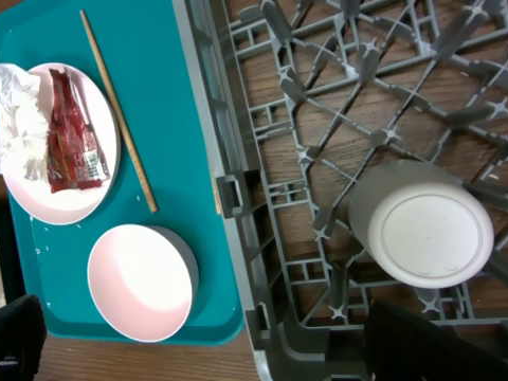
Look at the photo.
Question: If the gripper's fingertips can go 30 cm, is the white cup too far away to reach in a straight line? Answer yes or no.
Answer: no

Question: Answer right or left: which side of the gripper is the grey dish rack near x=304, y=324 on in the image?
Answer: right

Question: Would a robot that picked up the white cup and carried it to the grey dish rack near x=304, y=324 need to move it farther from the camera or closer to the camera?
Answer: farther

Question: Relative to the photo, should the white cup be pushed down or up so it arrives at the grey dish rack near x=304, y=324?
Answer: down

